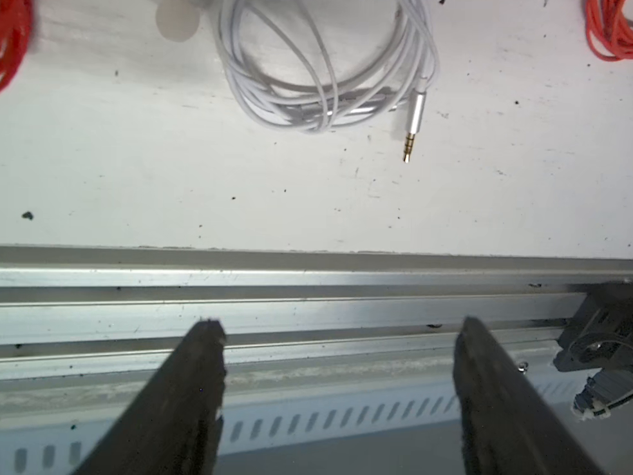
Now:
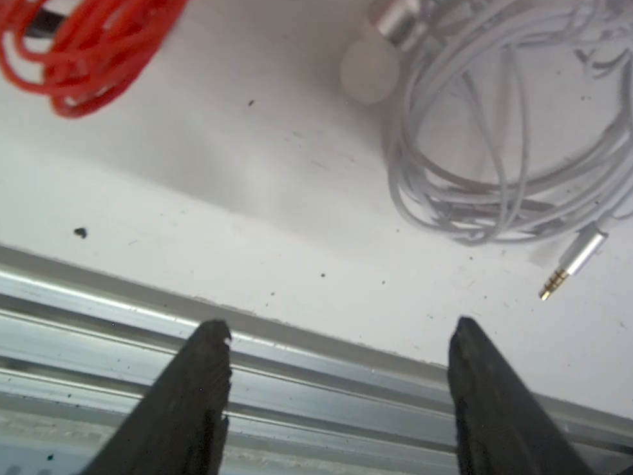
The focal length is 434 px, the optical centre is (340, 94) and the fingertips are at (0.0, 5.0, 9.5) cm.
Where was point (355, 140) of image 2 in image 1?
[208, 79]
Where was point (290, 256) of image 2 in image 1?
[200, 189]
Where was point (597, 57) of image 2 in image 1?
out of view
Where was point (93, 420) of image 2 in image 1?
[97, 382]
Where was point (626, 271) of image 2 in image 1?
[476, 124]
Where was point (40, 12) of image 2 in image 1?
out of view
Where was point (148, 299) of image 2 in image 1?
[103, 260]
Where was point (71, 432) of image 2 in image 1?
[81, 396]
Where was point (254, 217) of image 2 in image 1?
[157, 164]
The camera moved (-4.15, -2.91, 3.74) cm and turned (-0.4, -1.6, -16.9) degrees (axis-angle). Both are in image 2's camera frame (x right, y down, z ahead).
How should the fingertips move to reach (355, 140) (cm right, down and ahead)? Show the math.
Same point in image 1: (208, 79)
Lens distortion: small
Corrected for the turn = (208, 79) rotated by (0.4, 1.6, 16.9) degrees = (231, 40)
Parallax in x = 231 − 355 = -124 px
Pixels from centre = 231 − 340 = -109 px
Depth = (focal length × move right − pixels from centre × move ahead) ÷ parallax = (434 × (-4.15) − (-109) × 3.74) ÷ (-124) = (-1801.1 − (-407.66)) ÷ (-124) = -1393.44 ÷ (-124) = 11.2 cm
Right of the camera = (x − centre x) × depth ÷ focal length = (355 − 340) × 11.2 ÷ 434 = 0.4 cm
Down from the camera = (y − centre y) × depth ÷ focal length = (140 − 94) × 11.2 ÷ 434 = 1.2 cm
Offset = (right, down, depth) − fingertips = (0.4, 1.2, 11.2) − (0.0, 5.0, 9.5) = (0.4, -3.8, 1.7) cm
Between the fingers? no
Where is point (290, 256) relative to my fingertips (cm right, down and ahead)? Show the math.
Same point in image 1: (200, 189)
Lens distortion: small
Corrected for the turn = (200, 189) rotated by (0.4, 1.6, 16.9) degrees = (192, 142)
Parallax in y = 142 − 256 = -114 px
Pixels from centre = 142 − 94 = 48 px
Depth = (focal length × move down − pixels from centre × move ahead) ÷ parallax = (434 × (-2.91) − 48 × 3.74) ÷ (-114) = (-1262.94 − 179.52) ÷ (-114) = -1442.46 ÷ (-114) = 12.7 cm
Right of the camera ≈ -1.5 cm
Down from the camera ≈ 4.4 cm
Offset = (right, down, depth) − fingertips = (-1.5, 4.4, 12.7) − (0.0, 5.0, 9.5) = (-1.5, -0.6, 3.2) cm
Between the fingers? no
